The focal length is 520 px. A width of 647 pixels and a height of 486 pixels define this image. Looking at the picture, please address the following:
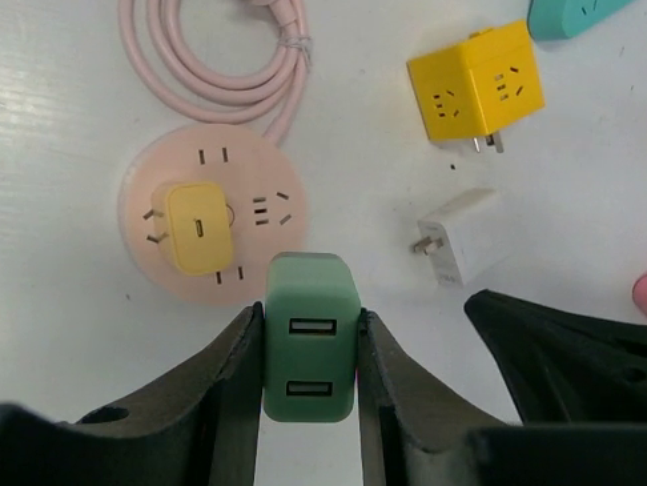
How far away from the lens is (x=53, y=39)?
0.878 feet

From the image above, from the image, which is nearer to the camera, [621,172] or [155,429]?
[155,429]

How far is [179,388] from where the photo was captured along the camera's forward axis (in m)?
0.088

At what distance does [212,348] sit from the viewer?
0.361 feet

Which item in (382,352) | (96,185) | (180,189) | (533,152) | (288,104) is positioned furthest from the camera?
(533,152)

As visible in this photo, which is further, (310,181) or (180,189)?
(310,181)

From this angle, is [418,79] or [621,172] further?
[621,172]

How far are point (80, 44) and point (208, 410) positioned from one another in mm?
256

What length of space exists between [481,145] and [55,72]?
0.288 meters

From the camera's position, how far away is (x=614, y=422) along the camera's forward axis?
0.193 m

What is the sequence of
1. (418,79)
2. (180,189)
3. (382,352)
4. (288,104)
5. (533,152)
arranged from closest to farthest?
1. (382,352)
2. (180,189)
3. (288,104)
4. (418,79)
5. (533,152)

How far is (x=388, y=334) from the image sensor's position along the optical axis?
0.118 metres

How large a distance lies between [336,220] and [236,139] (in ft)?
0.309

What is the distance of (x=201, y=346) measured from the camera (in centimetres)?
31.8

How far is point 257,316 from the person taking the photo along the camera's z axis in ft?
0.449

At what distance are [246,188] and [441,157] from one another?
16.1 cm

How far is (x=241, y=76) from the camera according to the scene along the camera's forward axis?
31.1 centimetres

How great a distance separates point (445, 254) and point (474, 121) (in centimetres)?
9.4

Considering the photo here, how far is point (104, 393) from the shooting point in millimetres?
296

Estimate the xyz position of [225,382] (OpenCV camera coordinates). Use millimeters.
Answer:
(-17, 24, 91)

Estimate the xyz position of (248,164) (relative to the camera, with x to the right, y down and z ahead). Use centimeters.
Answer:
(-4.1, -4.3, 29.0)

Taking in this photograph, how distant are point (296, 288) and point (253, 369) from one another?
0.032m

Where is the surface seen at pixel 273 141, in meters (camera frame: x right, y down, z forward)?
(-0.030, -0.061, 0.319)
